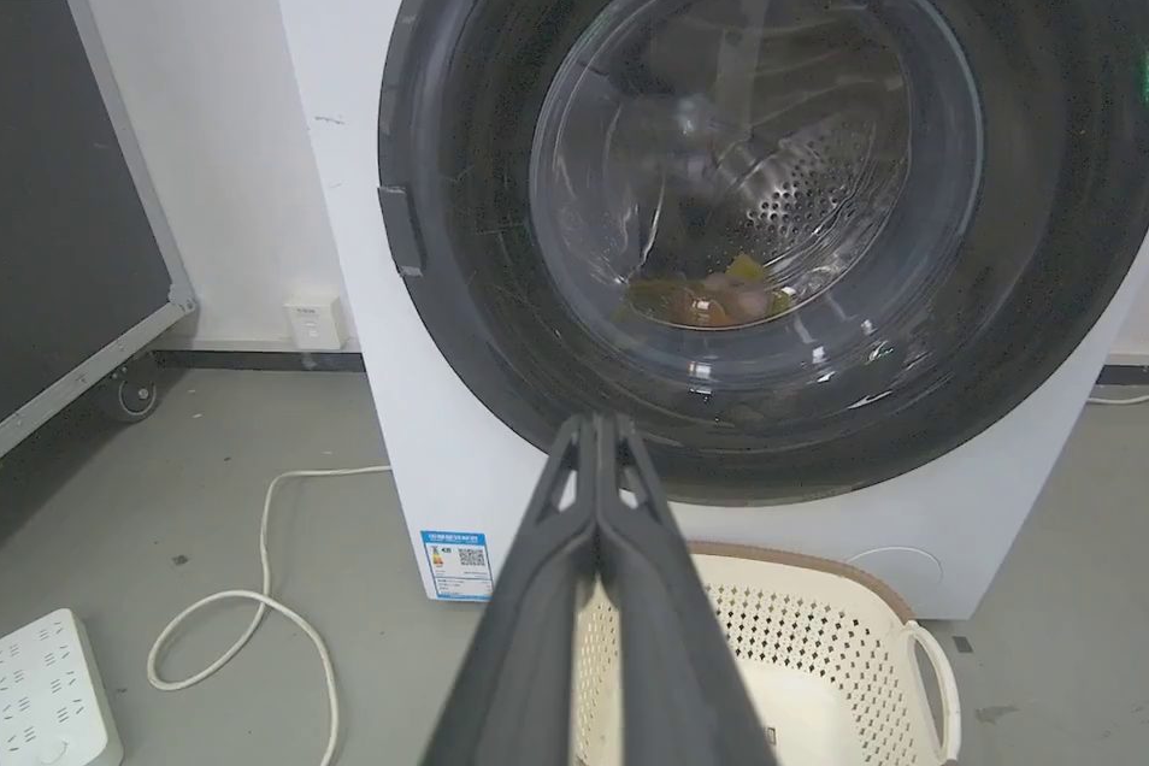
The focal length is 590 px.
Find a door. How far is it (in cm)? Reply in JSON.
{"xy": [466, 288], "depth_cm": 43.0}
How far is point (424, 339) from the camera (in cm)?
48.4
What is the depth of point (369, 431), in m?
1.006
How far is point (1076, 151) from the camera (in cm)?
34.7
